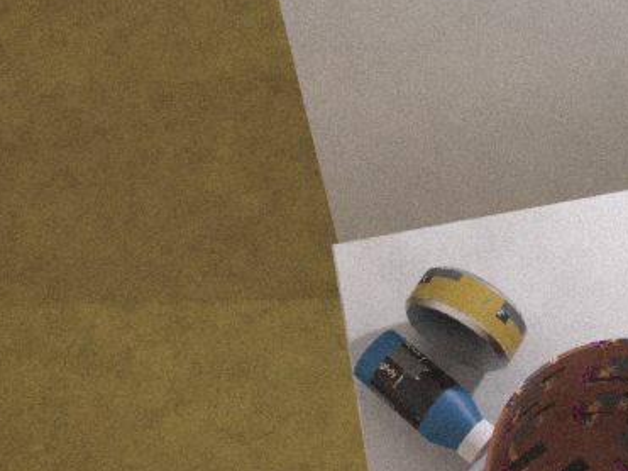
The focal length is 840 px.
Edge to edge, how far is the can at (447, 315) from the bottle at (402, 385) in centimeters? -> 1.1 centimetres.
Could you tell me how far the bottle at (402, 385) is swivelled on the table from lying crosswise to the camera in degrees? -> 46 deg.
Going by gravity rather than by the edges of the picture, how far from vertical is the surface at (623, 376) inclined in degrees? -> 1 deg.
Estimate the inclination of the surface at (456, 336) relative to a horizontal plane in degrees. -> 90 deg.
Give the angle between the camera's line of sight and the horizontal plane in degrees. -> 59 deg.
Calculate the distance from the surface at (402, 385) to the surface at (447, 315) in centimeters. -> 6.0 centimetres.
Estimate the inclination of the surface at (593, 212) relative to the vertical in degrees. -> 90 deg.
